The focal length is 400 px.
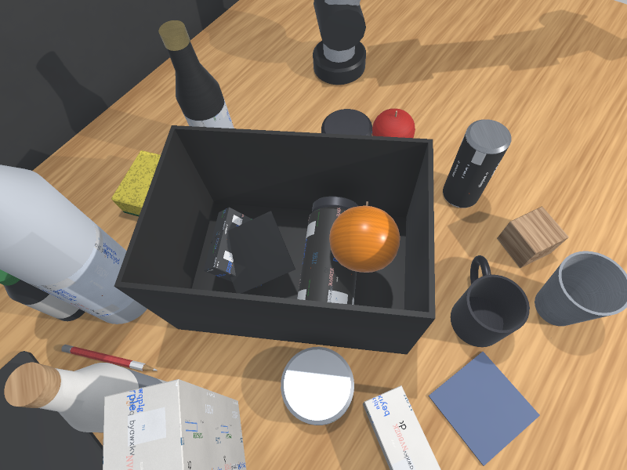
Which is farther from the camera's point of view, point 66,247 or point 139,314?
point 139,314

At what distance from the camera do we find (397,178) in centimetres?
50.5

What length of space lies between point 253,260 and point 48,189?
231 millimetres

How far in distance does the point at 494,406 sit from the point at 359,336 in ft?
0.60

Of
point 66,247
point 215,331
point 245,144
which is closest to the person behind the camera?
point 66,247

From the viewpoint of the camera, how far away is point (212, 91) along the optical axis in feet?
1.73

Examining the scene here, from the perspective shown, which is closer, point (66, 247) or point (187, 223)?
point (66, 247)

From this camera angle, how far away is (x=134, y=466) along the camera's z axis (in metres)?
0.29

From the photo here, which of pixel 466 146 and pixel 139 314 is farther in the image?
pixel 139 314

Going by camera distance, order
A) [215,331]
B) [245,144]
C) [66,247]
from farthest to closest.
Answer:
[215,331]
[245,144]
[66,247]

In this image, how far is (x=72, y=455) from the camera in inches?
18.35

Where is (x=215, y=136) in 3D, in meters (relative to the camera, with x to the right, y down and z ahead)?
(-0.115, -0.116, 0.475)

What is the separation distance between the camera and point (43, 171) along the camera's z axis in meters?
0.67

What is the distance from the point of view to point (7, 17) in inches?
21.15

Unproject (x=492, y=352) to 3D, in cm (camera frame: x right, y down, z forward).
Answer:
(22.2, 14.5, 50.0)

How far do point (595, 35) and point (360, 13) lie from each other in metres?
0.46

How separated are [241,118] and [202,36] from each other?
0.786ft

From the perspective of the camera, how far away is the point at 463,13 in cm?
78.5

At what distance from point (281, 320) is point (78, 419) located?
7.75 inches

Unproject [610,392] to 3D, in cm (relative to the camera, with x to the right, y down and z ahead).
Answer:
(34.6, 18.4, 47.2)

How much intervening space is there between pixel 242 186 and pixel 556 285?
16.05 inches

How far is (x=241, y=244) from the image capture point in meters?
0.52

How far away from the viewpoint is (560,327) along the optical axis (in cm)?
50.9
